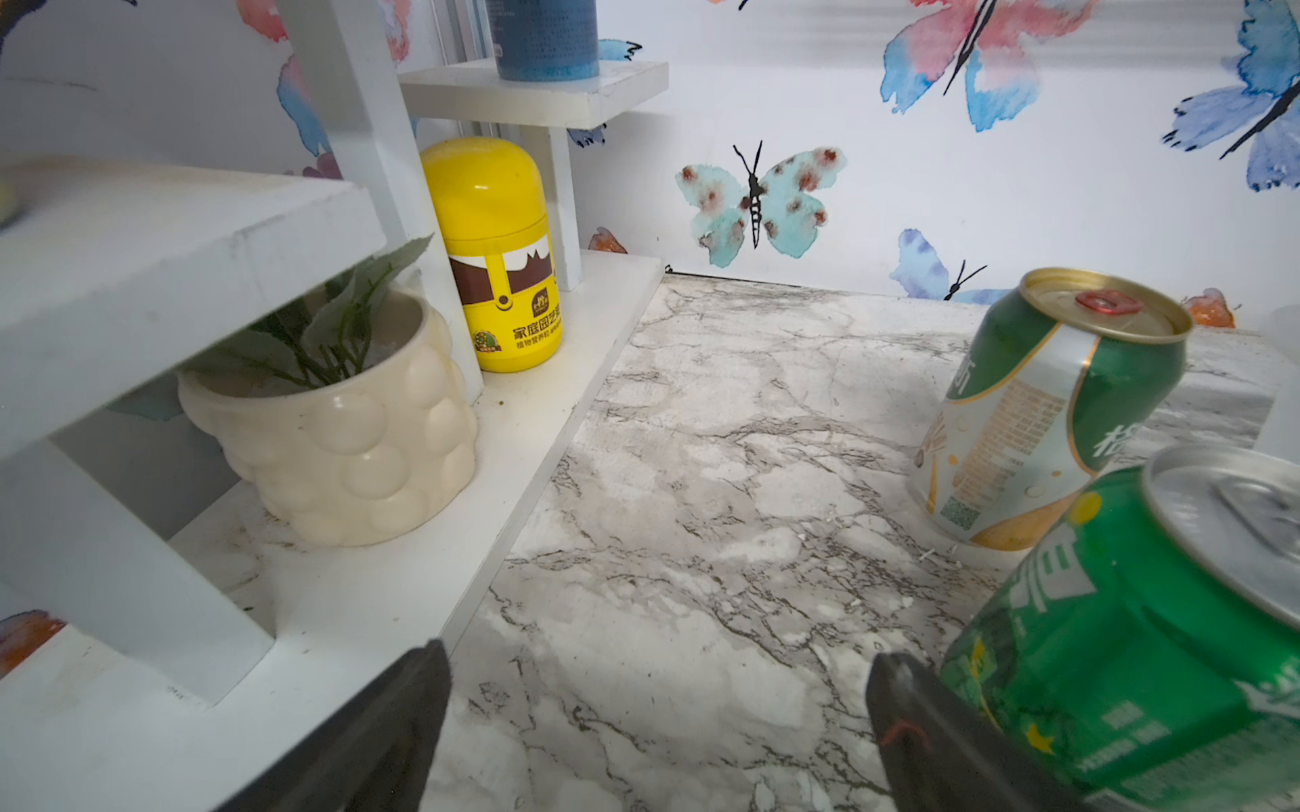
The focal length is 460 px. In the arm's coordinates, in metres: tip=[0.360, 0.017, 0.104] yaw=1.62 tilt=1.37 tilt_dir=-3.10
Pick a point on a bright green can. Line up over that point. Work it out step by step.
Bright green can: pixel (1126, 658)
Where the gripper would land: (653, 808)
Offset right in the image ≈ 0.109 m
Offset up in the image ≈ 0.007 m
Image right, in the arm's axes = (cos(yaw), sin(yaw)) = (cos(1.62), sin(1.62)) = (-0.049, 0.999)
Image up, in the arm's axes = (-sin(yaw), cos(yaw)) = (-0.999, -0.049)
Move = offset right × image right + offset up × image up = 0.109 × (-0.049, 0.999) + 0.007 × (-0.999, -0.049) = (-0.012, 0.109) m
Goal = tip + move = (0.360, 0.017) + (-0.012, 0.109) = (0.348, 0.126) m
Length of the move = √((-0.012)² + 0.109²) = 0.110 m
Already lined up (within 0.02 m)? 0.110 ≥ 0.02, so no
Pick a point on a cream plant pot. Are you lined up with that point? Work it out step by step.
Cream plant pot: pixel (354, 455)
Where the gripper would land: (653, 808)
Offset right in the image ≈ -0.117 m
Offset up in the image ≈ 0.087 m
Image right, in the arm's axes = (cos(yaw), sin(yaw)) = (cos(1.62), sin(1.62)) = (-0.049, 0.999)
Image up, in the arm's axes = (-sin(yaw), cos(yaw)) = (-0.999, -0.049)
Move = offset right × image right + offset up × image up = -0.117 × (-0.049, 0.999) + 0.087 × (-0.999, -0.049) = (-0.081, -0.121) m
Goal = tip + move = (0.360, 0.017) + (-0.081, -0.121) = (0.279, -0.104) m
Length of the move = √((-0.081)² + (-0.121)²) = 0.146 m
Lined up (within 0.02 m)? 0.146 ≥ 0.02, so no
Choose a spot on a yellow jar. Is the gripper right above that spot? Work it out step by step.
Yellow jar: pixel (485, 178)
Where the gripper would land: (653, 808)
Offset right in the image ≈ -0.091 m
Offset up in the image ≈ 0.219 m
Image right, in the arm's axes = (cos(yaw), sin(yaw)) = (cos(1.62), sin(1.62)) = (-0.049, 0.999)
Image up, in the arm's axes = (-sin(yaw), cos(yaw)) = (-0.999, -0.049)
Move = offset right × image right + offset up × image up = -0.091 × (-0.049, 0.999) + 0.219 × (-0.999, -0.049) = (-0.214, -0.102) m
Goal = tip + move = (0.360, 0.017) + (-0.214, -0.102) = (0.146, -0.085) m
Length of the move = √((-0.214)² + (-0.102)²) = 0.237 m
Lined up (within 0.02 m)? 0.237 ≥ 0.02, so no
